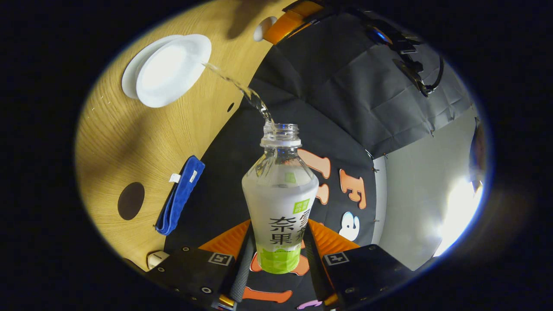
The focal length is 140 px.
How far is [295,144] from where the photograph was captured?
0.296 feet

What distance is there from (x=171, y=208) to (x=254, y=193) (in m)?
0.469

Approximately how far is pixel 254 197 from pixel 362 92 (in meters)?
1.110

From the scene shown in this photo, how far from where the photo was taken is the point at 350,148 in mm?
1060

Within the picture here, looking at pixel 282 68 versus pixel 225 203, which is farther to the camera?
pixel 282 68

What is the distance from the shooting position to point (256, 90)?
0.717 meters

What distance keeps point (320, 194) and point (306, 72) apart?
0.844 metres

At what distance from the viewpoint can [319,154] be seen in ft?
2.709

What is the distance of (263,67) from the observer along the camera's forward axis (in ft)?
2.230

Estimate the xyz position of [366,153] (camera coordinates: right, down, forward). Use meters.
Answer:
(0.934, -0.063, 1.248)

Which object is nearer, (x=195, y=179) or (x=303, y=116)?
(x=195, y=179)

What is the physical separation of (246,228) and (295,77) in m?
0.922

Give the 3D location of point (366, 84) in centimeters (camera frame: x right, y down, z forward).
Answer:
(65.9, -62.6, 73.6)

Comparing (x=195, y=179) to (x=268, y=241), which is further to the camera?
(x=195, y=179)

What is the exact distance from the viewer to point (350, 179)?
36.45 inches

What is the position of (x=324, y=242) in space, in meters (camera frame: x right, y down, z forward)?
(0.036, 0.073, 0.086)

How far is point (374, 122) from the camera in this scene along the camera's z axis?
95.3 centimetres

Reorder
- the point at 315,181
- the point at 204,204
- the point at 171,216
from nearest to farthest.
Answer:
the point at 315,181
the point at 171,216
the point at 204,204

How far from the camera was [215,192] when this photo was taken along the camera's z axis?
51.4cm

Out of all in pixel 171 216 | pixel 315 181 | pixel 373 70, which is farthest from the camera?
pixel 373 70

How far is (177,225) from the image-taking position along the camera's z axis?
38.2cm

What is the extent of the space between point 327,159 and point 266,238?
0.825 m

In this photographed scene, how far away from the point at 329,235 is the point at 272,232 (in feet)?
0.157
